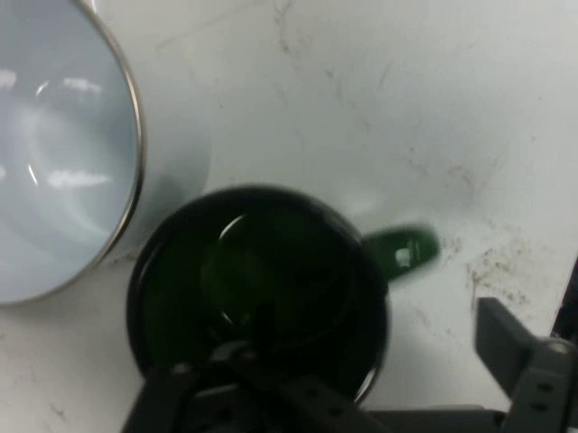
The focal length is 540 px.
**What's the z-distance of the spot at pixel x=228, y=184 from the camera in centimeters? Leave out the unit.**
27.3

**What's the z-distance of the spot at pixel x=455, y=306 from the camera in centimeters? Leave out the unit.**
26.7

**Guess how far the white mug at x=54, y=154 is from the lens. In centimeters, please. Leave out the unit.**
28.0

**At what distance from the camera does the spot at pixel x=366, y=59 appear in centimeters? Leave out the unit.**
25.9

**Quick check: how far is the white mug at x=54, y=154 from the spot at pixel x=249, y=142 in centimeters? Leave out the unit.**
10.0

